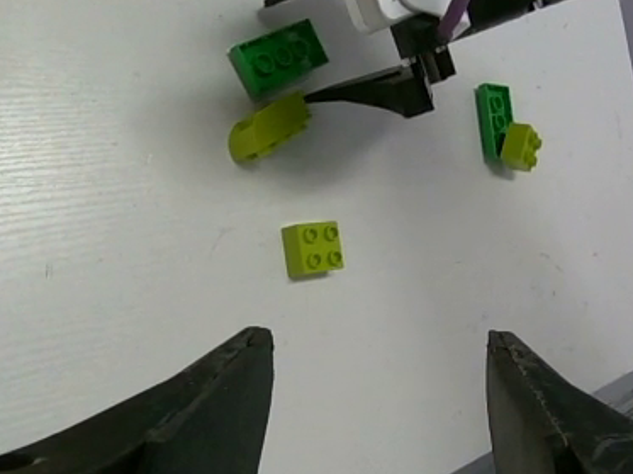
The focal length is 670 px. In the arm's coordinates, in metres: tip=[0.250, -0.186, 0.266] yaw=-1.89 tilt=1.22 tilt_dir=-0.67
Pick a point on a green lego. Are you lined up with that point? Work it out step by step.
Green lego: pixel (272, 60)
Where the gripper would land, going straight down: (45, 373)
Gap right in the picture ~ 0.106 m
Gap up in the picture ~ 0.201 m
Picture right, in the arm's axes = (cos(yaw), sin(yaw)) = (cos(-1.89), sin(-1.89)) = (-0.314, -0.949)
Picture up, in the arm's axes = (-sin(yaw), cos(yaw)) = (0.949, -0.314)
Move = gap right * picture right + gap up * picture up = 0.106 * (-0.314, -0.949) + 0.201 * (0.949, -0.314) = (0.157, -0.164) m
Target = tip + move = (0.250, -0.186) + (0.157, -0.164) = (0.407, -0.350) m
Length of the move = sqrt(0.157**2 + (-0.164)**2) = 0.227 m
Lined up (within 0.02 m)? 0.227 >= 0.02, so no
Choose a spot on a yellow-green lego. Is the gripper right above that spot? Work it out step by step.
Yellow-green lego: pixel (314, 247)
Where the gripper would land, going straight down: (45, 373)
Gap right in the picture ~ 0.143 m
Gap up in the picture ~ 0.084 m
Picture right, in the arm's axes = (cos(yaw), sin(yaw)) = (cos(-1.89), sin(-1.89)) = (-0.314, -0.949)
Picture up, in the arm's axes = (-sin(yaw), cos(yaw)) = (0.949, -0.314)
Move = gap right * picture right + gap up * picture up = 0.143 * (-0.314, -0.949) + 0.084 * (0.949, -0.314) = (0.035, -0.162) m
Target = tip + move = (0.250, -0.186) + (0.035, -0.162) = (0.285, -0.348) m
Length of the move = sqrt(0.035**2 + (-0.162)**2) = 0.166 m
Lined up (within 0.02 m)? 0.166 >= 0.02, so no
